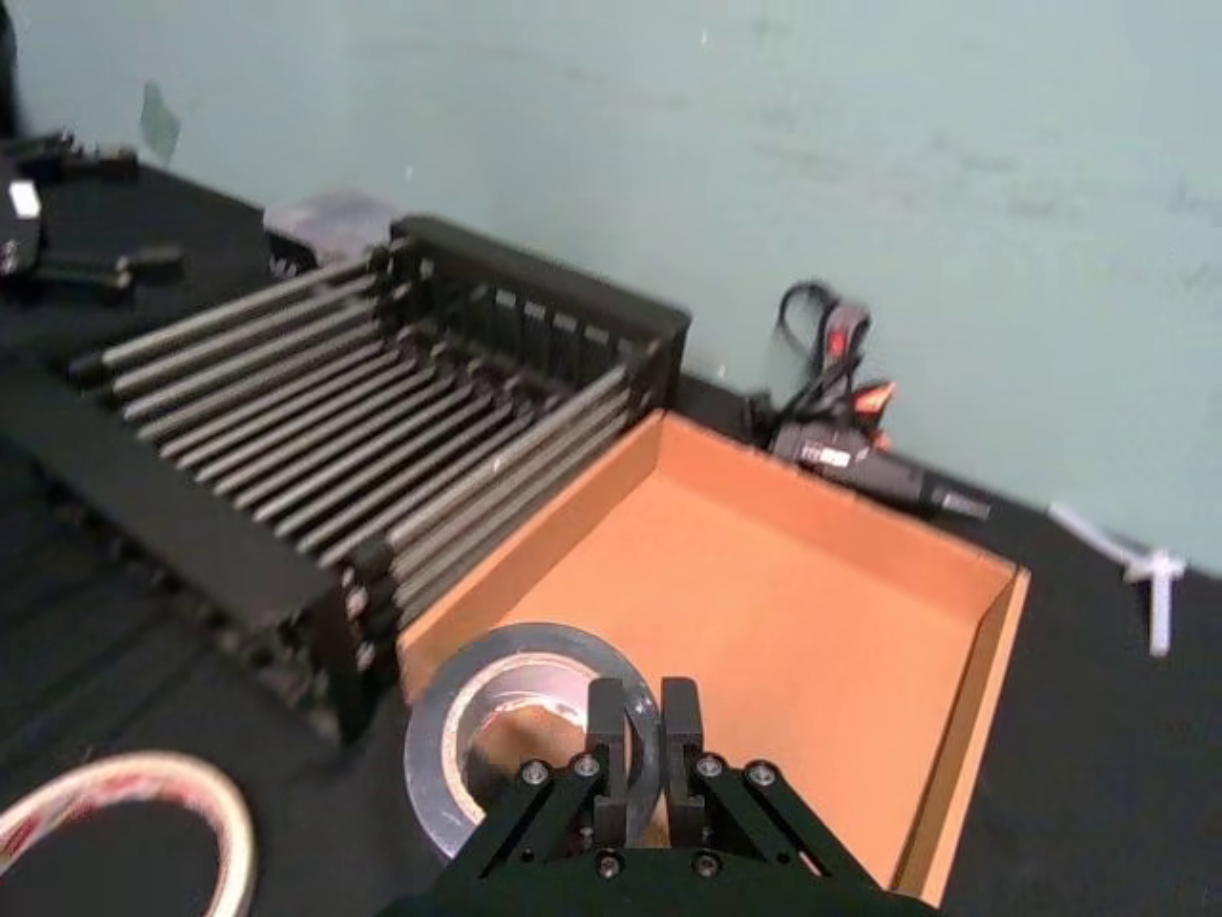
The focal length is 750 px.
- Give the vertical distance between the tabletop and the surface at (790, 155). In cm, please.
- Relative to the tabletop, the height of the surface at (790, 155) is 15.9cm.
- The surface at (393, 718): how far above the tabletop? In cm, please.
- Measured up from the tabletop, the surface at (393, 718) is at 0.0cm.
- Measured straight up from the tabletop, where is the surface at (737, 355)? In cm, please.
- Relative to the tabletop, the height of the surface at (737, 355) is 2.6cm.
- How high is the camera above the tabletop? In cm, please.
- The lens's height over the tabletop is 27.4cm.
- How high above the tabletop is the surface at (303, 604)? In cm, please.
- Measured up from the tabletop, the surface at (303, 604) is at 8.8cm.
